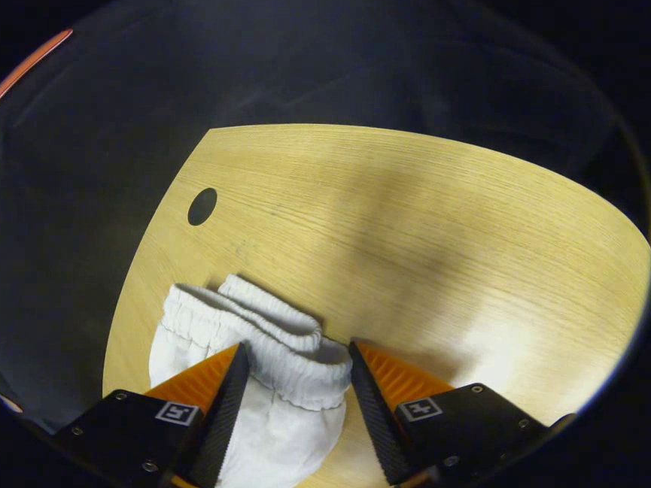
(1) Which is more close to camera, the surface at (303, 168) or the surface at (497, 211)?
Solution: The surface at (497, 211).
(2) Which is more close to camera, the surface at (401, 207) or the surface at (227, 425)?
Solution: The surface at (227, 425).
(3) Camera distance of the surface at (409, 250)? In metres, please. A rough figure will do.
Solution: 0.18 m.
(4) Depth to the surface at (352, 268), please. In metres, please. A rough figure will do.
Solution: 0.19 m.
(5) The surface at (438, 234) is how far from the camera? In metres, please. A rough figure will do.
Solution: 0.18 m.
